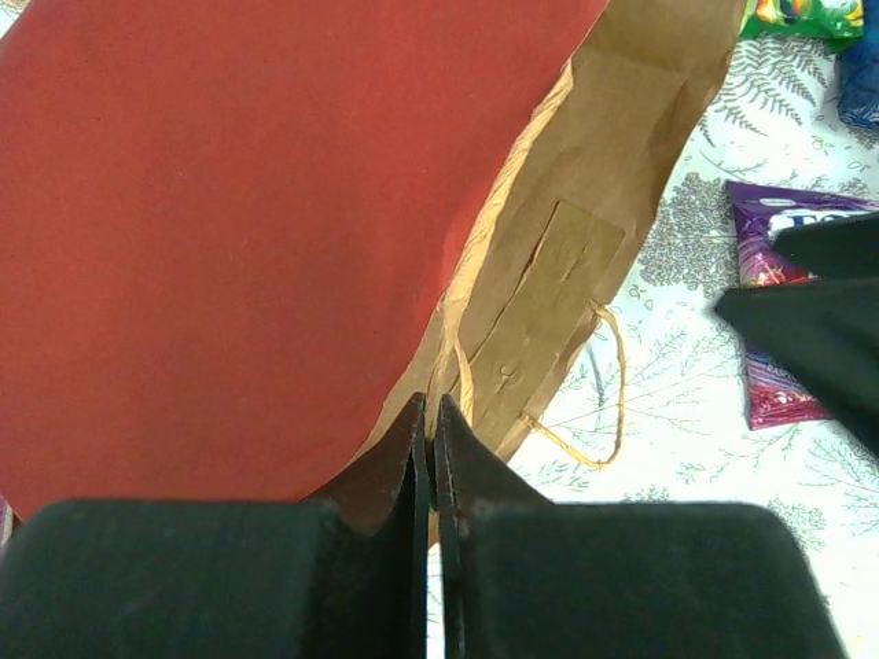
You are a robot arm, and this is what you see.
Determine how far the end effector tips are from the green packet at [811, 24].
42.7 centimeters
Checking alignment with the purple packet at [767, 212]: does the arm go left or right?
right
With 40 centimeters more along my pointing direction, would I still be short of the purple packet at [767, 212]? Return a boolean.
false
